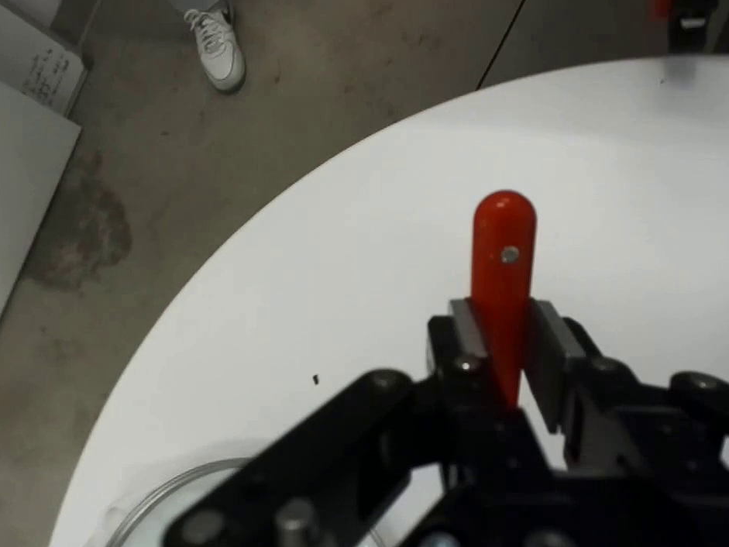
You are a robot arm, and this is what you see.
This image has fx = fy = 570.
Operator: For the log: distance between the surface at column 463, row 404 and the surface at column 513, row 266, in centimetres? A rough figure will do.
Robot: 6 centimetres
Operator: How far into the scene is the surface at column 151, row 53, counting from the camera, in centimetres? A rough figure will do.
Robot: 158 centimetres
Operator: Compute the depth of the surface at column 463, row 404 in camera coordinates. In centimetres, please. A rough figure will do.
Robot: 11 centimetres
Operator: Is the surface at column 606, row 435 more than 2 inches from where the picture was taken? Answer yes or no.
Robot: yes
